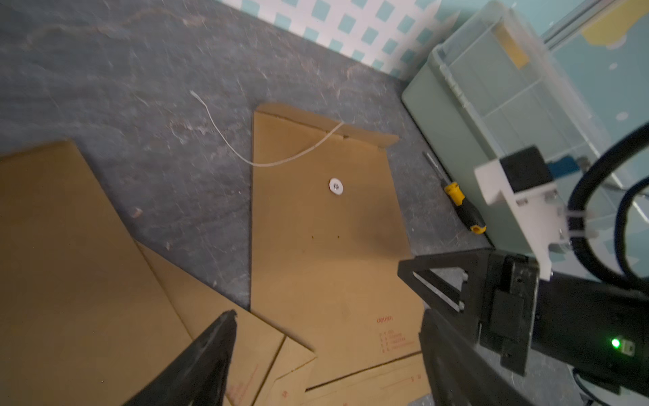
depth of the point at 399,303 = 31.2 centimetres
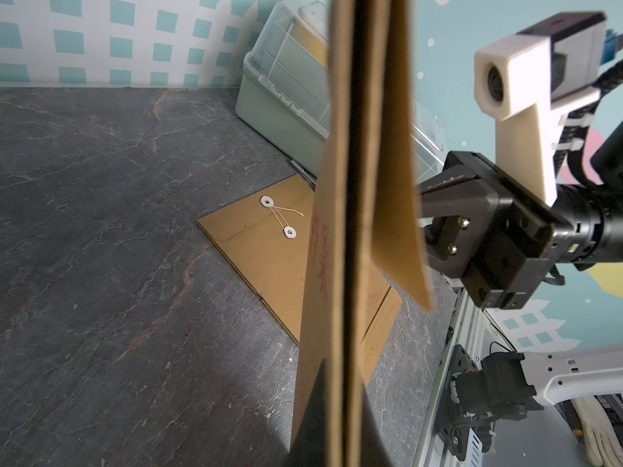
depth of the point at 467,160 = 18.2 centimetres
